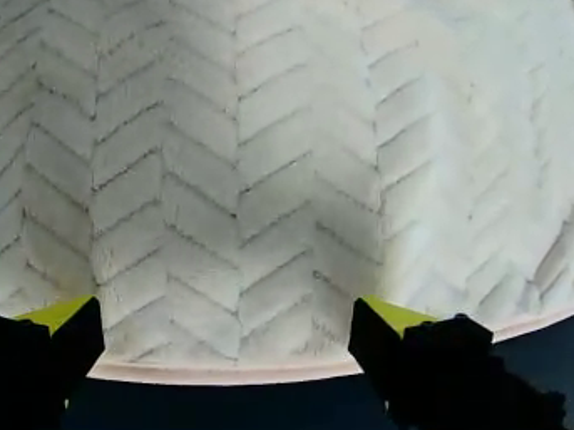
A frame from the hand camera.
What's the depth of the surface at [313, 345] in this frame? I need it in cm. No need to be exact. 12 centimetres.
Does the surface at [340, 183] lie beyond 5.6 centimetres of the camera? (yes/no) Yes.
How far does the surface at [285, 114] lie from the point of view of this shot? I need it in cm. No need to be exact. 12 centimetres.
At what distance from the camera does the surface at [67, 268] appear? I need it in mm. 105 millimetres.
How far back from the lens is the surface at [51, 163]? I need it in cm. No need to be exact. 10 centimetres.
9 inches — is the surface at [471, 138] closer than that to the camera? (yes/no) Yes.
